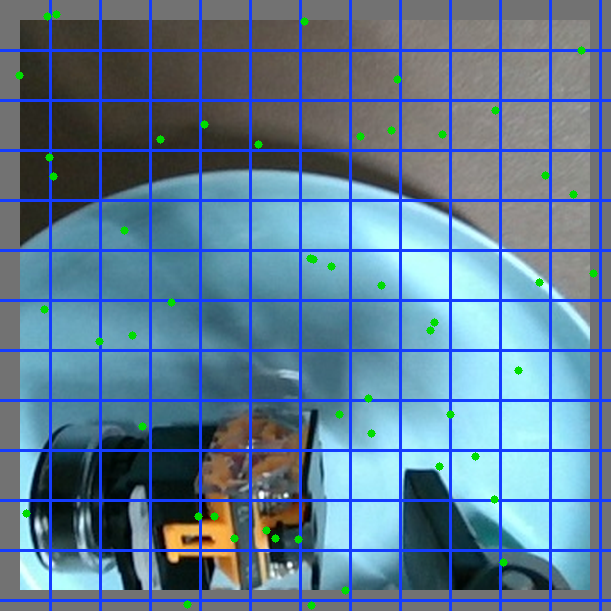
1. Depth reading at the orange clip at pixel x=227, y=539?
Depth: 5.7 inches.
